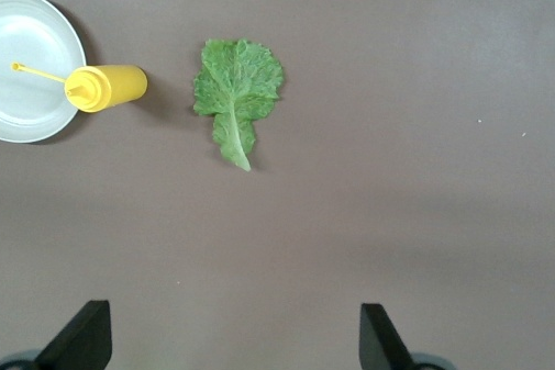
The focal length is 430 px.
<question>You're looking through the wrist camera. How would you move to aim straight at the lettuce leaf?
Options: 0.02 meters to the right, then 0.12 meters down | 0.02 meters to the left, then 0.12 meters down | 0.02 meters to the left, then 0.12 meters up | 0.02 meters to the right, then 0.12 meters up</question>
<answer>0.02 meters to the left, then 0.12 meters up</answer>
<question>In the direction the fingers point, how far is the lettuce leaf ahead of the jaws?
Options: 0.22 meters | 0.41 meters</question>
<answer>0.41 meters</answer>
